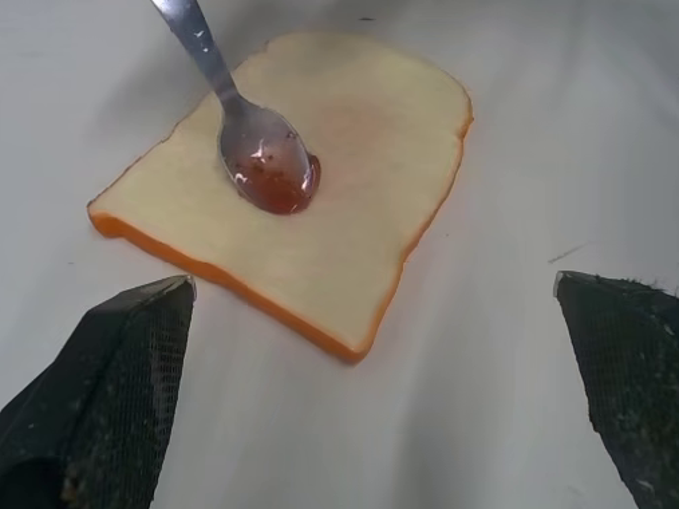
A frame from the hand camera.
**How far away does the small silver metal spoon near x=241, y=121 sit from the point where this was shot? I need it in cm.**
18.4

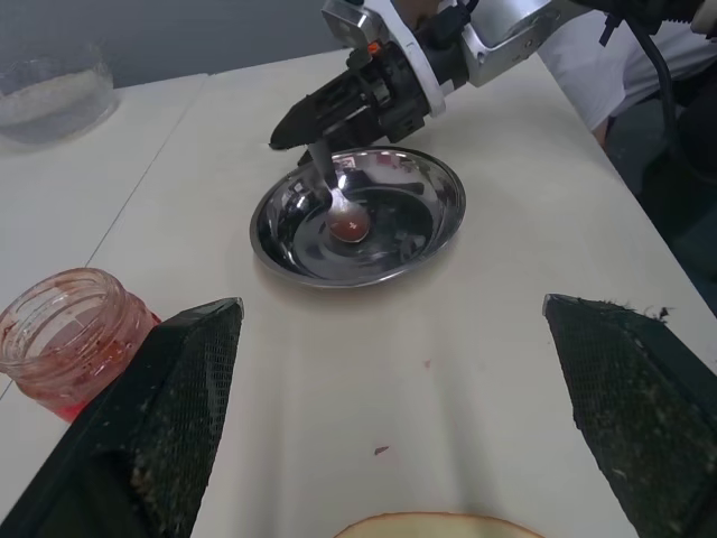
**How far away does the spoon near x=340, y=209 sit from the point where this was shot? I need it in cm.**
30.2

